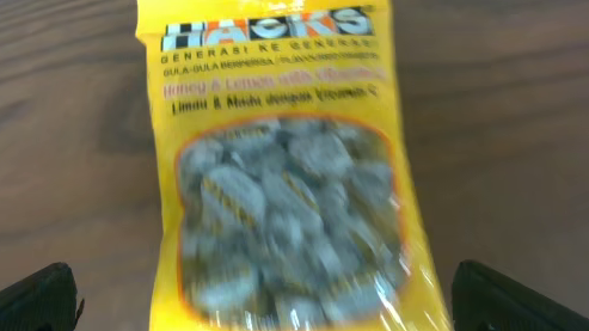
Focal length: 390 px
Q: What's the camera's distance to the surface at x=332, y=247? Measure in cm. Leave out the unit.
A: 14.0
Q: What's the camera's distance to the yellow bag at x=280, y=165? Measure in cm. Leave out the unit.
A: 14.3
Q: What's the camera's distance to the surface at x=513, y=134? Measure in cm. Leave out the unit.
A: 18.2
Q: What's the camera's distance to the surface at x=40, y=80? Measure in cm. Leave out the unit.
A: 17.6
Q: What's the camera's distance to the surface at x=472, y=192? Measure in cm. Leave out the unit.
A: 17.4
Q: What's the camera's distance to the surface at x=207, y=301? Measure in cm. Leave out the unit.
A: 13.3
